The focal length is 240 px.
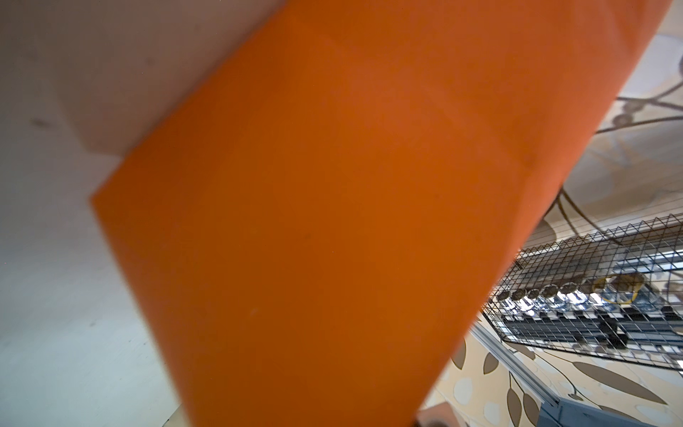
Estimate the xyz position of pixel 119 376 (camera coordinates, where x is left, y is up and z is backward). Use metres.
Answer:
(0.130, -0.089, -0.138)

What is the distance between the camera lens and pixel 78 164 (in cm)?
4.6

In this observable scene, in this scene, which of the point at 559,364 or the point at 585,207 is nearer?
the point at 585,207

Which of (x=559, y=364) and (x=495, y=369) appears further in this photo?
(x=495, y=369)

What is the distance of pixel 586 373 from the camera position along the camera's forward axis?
641 millimetres

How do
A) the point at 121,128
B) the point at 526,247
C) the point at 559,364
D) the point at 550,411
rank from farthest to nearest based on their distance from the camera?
the point at 550,411 > the point at 559,364 > the point at 526,247 > the point at 121,128

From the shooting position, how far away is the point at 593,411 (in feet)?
2.377

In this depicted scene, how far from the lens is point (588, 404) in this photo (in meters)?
0.719

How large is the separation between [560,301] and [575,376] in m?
0.595

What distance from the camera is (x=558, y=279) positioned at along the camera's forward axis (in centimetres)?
34.3

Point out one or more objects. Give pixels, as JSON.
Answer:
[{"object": "paper", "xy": [313, 221]}]

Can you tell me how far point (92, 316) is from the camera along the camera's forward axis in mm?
80

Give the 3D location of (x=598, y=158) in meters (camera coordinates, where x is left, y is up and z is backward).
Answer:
(-0.363, 0.072, -0.334)

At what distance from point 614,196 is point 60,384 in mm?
579

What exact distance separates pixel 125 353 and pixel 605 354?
1.723ft

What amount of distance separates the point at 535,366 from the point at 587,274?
0.676 metres

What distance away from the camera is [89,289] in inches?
2.76

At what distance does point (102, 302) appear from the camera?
0.258 ft
